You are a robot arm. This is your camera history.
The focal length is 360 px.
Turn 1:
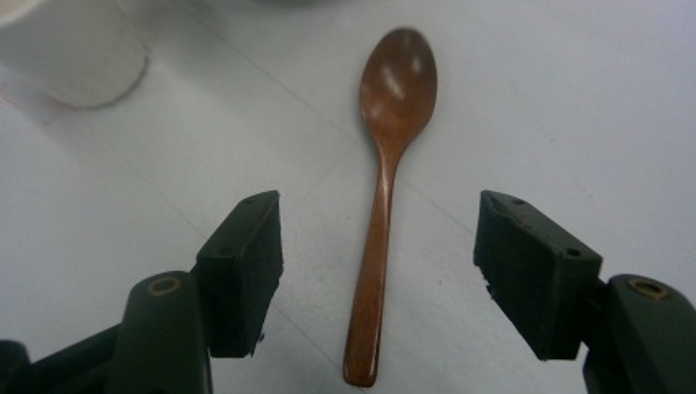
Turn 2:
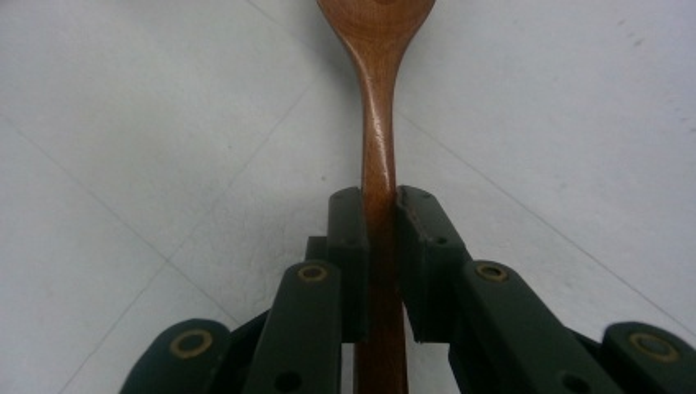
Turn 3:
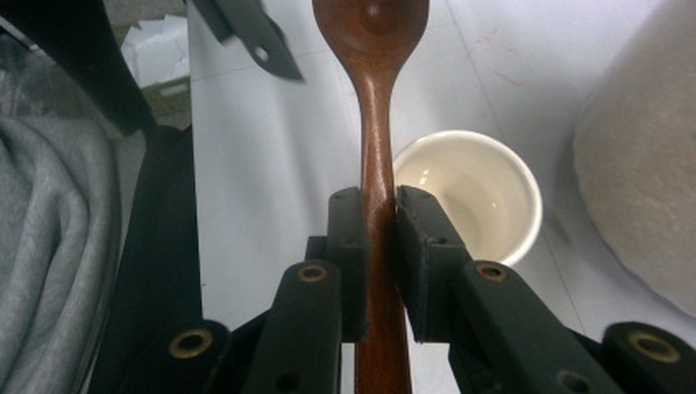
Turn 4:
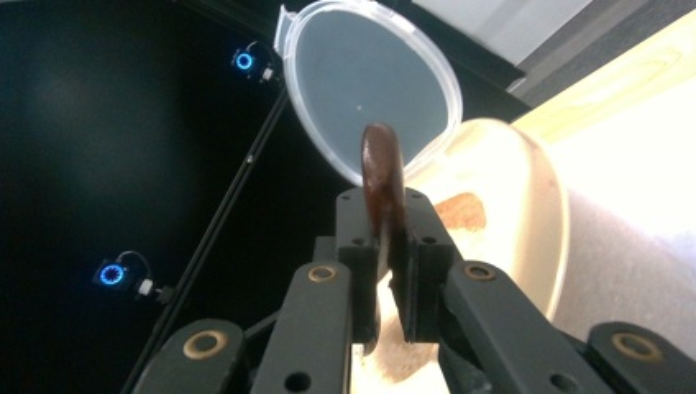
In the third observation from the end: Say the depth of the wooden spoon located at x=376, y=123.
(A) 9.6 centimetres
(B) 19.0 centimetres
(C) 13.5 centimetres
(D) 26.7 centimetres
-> A
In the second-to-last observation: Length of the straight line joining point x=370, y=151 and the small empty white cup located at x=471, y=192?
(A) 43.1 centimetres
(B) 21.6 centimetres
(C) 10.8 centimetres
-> C
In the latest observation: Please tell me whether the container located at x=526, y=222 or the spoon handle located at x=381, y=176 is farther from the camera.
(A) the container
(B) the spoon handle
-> A
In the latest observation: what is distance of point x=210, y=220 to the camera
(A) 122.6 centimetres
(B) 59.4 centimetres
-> A
